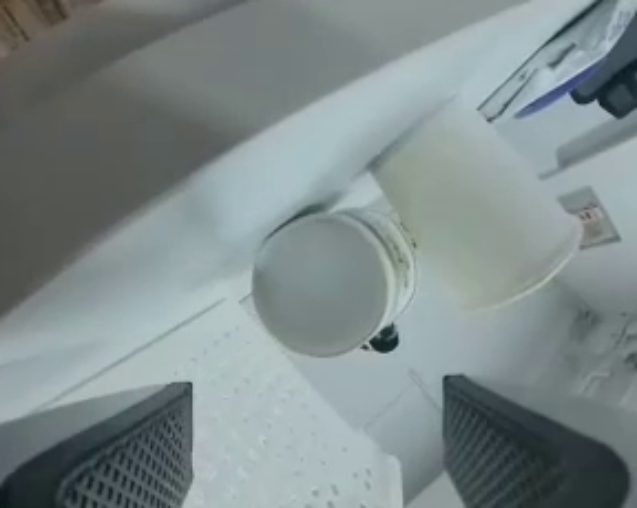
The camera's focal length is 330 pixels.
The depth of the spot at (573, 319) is 9.9 ft.
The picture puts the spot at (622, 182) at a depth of 6.2 ft.
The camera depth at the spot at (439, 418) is 8.7 ft.
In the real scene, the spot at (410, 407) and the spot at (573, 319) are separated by 6.6 ft, point to point.
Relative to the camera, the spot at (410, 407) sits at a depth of 8.6 ft.
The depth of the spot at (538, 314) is 9.6 ft.
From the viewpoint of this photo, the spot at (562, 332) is 9.7 ft away.
